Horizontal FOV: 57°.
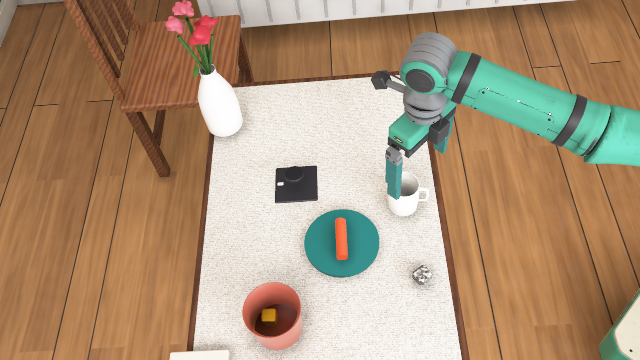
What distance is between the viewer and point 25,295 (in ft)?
7.405

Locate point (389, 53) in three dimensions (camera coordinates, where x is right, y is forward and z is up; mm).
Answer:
(331, 2820, 602)

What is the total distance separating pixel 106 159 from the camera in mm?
2600

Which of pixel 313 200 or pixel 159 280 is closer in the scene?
pixel 313 200

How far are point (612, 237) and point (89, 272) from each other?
6.491 ft

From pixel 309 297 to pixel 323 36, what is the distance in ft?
6.074

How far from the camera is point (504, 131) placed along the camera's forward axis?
250.2 centimetres

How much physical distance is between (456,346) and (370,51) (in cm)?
185.2

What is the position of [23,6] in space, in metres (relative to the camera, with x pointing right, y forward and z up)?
(-1.633, 3.263, 0.956)

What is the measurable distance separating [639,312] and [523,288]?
39.3 centimetres

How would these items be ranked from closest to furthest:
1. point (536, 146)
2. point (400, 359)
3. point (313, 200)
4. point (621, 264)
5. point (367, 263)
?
point (400, 359)
point (367, 263)
point (313, 200)
point (621, 264)
point (536, 146)

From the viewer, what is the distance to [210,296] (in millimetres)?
1374

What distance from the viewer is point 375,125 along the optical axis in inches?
63.75

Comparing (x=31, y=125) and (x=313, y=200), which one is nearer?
(x=313, y=200)

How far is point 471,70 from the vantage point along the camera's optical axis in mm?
845

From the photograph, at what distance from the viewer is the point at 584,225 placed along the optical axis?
2224mm

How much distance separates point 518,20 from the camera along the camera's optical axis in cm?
287.2

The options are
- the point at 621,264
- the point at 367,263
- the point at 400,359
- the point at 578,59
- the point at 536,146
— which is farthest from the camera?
the point at 578,59

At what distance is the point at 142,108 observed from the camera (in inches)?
84.29

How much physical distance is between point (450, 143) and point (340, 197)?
1128mm

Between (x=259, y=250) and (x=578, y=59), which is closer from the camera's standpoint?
(x=259, y=250)

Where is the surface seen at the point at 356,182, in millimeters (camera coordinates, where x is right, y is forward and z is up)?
(94, 1519, -6)

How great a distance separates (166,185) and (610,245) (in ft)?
5.753
